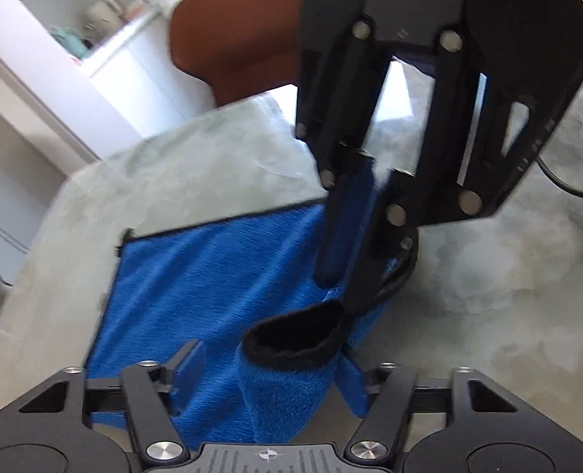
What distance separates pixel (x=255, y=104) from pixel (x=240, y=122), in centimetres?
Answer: ~3.5cm
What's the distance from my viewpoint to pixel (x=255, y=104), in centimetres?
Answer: ~38.4cm
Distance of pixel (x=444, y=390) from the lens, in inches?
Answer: ~3.3in
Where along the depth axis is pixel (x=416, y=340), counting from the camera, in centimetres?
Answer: ~16.7cm
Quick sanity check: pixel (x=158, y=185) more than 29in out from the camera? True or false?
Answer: False
